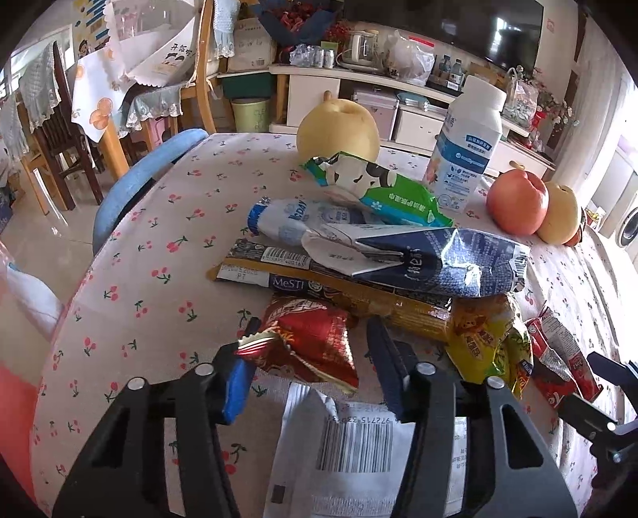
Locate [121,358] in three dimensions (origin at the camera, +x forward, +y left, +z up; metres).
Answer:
(0.107, 0.121, -0.061)

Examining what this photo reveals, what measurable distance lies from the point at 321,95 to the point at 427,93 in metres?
0.521

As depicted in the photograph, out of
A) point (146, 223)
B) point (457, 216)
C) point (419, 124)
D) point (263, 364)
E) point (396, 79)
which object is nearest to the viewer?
point (263, 364)

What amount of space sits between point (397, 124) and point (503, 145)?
2.162 ft

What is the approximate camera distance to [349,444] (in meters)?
0.078

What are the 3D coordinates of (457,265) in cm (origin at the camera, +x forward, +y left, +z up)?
(9.7, -6.4, -0.2)

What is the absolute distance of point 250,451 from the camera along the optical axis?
8.9cm

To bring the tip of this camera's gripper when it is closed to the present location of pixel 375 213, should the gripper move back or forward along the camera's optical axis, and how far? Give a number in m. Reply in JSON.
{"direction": "forward", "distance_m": 0.025}

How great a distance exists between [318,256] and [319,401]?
6.7 cm

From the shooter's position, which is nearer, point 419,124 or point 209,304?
point 209,304

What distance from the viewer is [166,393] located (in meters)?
0.064

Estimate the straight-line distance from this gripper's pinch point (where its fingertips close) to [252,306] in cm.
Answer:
4.0

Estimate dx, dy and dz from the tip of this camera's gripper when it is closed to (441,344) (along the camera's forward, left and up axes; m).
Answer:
(0.001, -0.079, -0.018)

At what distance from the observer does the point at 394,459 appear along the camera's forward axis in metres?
0.073

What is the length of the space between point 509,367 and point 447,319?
0.052m

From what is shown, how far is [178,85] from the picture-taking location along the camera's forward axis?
2.567ft

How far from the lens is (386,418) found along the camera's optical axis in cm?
8.6

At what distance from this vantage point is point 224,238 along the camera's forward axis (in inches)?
6.87

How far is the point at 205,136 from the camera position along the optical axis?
29.9cm

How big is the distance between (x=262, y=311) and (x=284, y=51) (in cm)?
129.4

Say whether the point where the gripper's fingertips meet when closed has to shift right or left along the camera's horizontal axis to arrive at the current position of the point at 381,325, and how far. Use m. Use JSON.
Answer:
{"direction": "right", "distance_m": 0.029}

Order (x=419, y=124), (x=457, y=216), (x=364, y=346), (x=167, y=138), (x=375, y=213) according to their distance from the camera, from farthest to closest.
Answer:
(x=167, y=138)
(x=419, y=124)
(x=457, y=216)
(x=375, y=213)
(x=364, y=346)

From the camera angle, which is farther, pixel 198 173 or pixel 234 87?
pixel 234 87

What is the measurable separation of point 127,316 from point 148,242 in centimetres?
6.8

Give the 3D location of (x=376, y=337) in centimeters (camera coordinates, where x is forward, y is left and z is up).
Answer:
(9.9, -2.6, -3.3)

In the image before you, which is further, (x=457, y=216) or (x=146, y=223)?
(x=457, y=216)

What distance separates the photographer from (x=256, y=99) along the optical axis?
1.080 metres
